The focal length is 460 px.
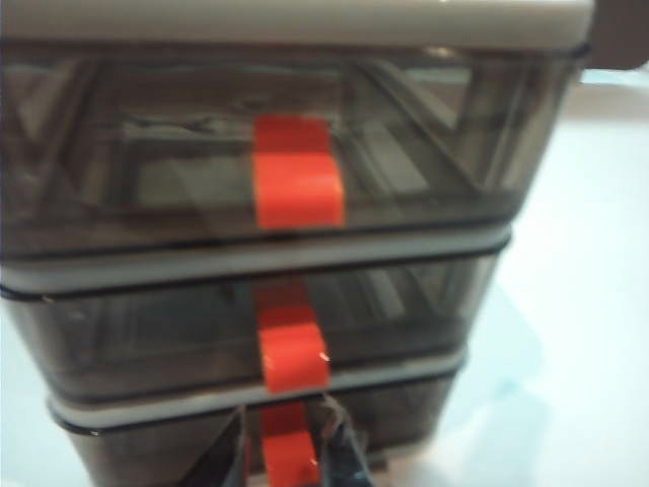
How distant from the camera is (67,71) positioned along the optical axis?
0.078 m

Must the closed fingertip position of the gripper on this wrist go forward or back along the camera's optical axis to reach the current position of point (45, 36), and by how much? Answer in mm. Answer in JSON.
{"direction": "back", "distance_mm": 21}

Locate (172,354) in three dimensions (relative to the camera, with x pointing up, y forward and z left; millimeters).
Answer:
(-30, 125, 43)

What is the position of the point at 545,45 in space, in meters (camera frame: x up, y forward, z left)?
(0.041, 0.094, -0.043)

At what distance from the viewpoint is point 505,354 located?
0.763 feet

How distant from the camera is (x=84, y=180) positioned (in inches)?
3.56

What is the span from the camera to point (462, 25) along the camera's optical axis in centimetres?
8.8

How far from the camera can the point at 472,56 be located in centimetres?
9.2

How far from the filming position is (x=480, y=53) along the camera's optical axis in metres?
0.092

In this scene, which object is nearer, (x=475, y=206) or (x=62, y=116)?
(x=62, y=116)

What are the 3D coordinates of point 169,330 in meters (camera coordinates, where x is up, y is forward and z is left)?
(-0.022, 0.120, 0.042)

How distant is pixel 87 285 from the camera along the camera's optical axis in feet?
0.340

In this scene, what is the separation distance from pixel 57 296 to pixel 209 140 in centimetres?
5.1

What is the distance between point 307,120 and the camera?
0.307ft

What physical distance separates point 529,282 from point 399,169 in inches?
8.23

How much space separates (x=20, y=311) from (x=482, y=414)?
0.178 meters

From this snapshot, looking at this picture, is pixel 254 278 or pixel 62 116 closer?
pixel 62 116

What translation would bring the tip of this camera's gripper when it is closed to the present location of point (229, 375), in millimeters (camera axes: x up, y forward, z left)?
(0, 39, 21)

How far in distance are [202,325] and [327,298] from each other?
3.4 cm

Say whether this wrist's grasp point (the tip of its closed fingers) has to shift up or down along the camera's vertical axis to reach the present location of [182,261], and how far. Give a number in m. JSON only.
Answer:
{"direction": "up", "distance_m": 0.034}

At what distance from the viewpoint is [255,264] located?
0.362 ft

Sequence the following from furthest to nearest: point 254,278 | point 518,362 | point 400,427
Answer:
1. point 518,362
2. point 400,427
3. point 254,278

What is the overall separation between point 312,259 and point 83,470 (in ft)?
0.427

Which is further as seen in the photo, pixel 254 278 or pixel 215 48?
pixel 254 278

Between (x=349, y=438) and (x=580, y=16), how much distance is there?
0.311 ft

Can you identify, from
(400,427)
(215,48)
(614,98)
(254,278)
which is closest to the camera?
(215,48)

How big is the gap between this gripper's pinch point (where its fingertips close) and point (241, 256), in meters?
0.039
